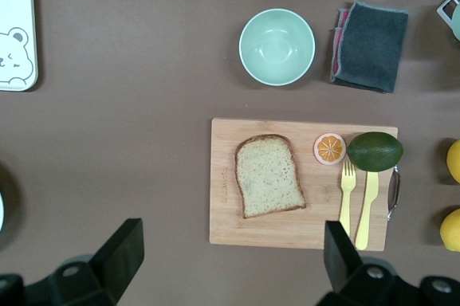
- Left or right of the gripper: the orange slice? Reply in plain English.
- I'd say right.
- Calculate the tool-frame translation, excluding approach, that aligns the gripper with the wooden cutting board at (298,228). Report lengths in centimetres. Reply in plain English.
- Move 9.1 centimeters right and 19.4 centimeters down.
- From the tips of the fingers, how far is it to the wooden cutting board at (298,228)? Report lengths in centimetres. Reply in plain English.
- 44.0 centimeters from the fingertips.
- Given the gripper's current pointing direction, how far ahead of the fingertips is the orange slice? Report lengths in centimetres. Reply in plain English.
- I'd say 37.4 centimeters.
